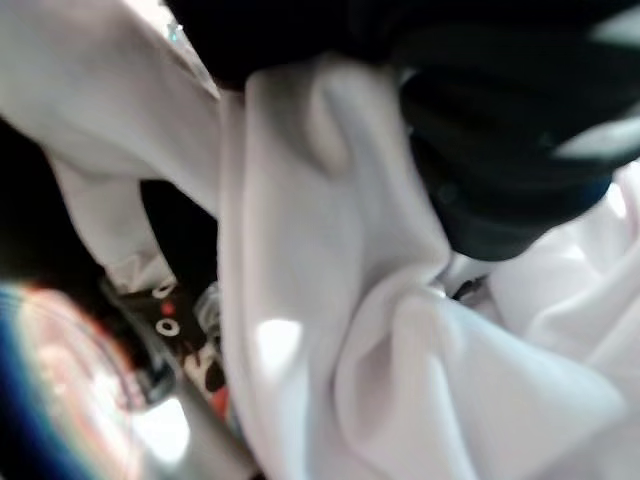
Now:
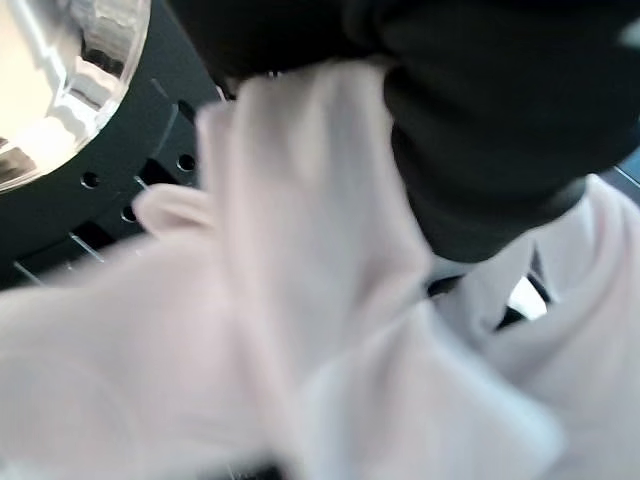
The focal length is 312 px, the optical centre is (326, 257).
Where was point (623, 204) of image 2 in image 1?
out of view
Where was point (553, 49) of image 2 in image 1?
on the gripper
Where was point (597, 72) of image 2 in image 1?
on the gripper
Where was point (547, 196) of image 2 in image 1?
on the gripper
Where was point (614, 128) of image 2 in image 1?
on the gripper
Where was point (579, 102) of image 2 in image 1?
on the gripper
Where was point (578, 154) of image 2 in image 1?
on the gripper
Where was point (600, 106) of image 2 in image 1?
on the gripper
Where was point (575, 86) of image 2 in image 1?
on the gripper
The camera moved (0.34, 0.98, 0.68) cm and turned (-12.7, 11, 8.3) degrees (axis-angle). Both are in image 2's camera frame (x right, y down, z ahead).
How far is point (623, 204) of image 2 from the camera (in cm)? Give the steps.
In image 1: out of view, so can't triangulate
Depth by eye ≈ 11.4 cm
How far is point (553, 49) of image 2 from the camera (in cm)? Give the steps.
In image 1: it moves with the camera, so can't triangulate
Depth by eye ≈ 4.2 cm
